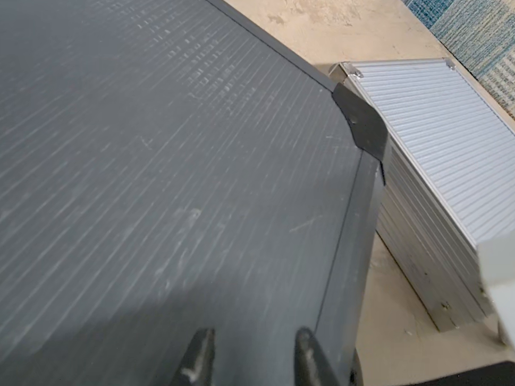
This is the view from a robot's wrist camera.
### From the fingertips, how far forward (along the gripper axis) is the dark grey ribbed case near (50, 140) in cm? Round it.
roughly 5 centimeters

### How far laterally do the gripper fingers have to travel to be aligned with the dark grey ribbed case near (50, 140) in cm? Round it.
left 8 centimeters

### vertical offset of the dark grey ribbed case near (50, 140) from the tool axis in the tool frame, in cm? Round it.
up 3 centimeters

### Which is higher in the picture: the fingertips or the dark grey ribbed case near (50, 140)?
the dark grey ribbed case near (50, 140)

